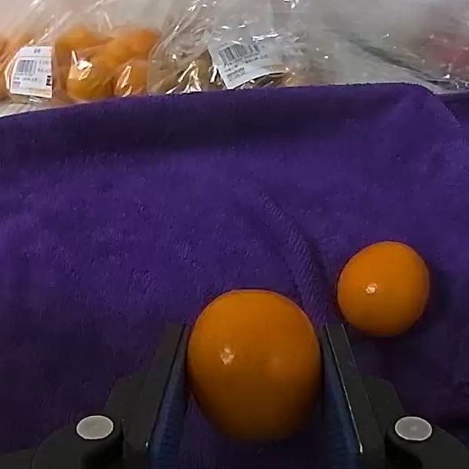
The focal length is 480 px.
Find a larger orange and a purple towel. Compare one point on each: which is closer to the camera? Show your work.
Larger orange: pixel (255, 372), depth: about 9.8 cm
Purple towel: pixel (47, 238), depth: about 21.3 cm
Depths: 9.8 < 21.3
Closer to the camera: larger orange
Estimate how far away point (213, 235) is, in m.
0.206
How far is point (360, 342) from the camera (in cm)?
16.0
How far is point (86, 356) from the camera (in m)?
0.164
